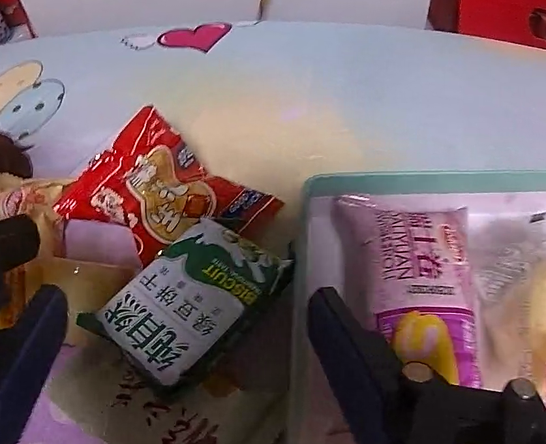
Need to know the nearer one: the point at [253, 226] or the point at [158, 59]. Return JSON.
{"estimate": "point at [253, 226]"}
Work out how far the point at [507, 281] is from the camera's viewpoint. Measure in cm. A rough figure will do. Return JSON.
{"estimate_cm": 17}
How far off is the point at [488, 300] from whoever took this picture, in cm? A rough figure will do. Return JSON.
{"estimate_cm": 17}
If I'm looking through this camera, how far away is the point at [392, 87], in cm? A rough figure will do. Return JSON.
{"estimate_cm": 25}
